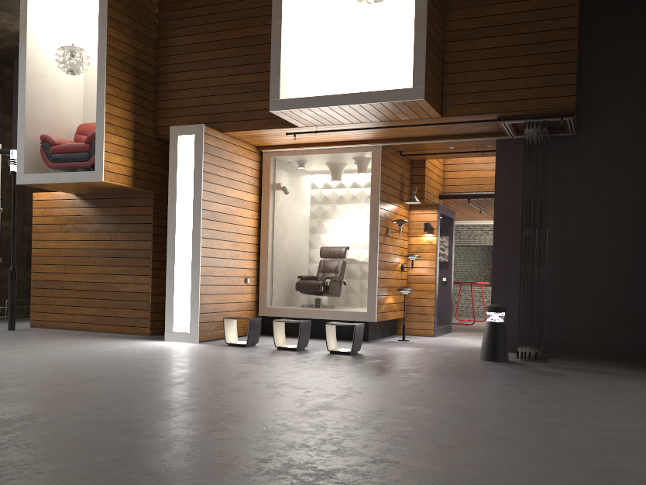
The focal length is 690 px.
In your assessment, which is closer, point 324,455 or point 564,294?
point 324,455

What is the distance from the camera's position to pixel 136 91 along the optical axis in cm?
1022

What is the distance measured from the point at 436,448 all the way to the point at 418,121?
19.7 ft

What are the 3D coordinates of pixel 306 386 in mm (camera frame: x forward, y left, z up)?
(6021, 148, -1275)

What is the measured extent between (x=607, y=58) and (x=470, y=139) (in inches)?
81.1

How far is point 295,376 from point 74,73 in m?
6.21

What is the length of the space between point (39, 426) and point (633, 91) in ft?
28.0

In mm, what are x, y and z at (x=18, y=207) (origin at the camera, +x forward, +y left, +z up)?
(13602, 6056, 701)

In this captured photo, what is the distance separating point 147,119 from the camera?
1045cm

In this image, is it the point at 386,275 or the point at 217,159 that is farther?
the point at 386,275

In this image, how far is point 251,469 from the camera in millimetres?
3328

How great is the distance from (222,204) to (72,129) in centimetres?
292

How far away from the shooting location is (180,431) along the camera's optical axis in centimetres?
412

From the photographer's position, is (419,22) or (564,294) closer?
(419,22)

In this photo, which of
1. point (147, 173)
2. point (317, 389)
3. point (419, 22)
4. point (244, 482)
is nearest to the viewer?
point (244, 482)

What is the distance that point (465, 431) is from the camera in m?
4.38

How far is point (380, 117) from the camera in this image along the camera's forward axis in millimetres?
9015

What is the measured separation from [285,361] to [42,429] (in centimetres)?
395

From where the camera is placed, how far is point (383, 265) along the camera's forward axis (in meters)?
10.8

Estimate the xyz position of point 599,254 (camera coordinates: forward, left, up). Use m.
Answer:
(9.43, -3.75, -0.17)

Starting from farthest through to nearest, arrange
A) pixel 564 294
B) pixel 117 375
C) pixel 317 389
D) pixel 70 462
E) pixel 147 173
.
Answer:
1. pixel 147 173
2. pixel 564 294
3. pixel 117 375
4. pixel 317 389
5. pixel 70 462

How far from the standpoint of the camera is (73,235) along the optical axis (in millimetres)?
11129

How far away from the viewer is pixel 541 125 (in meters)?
9.24
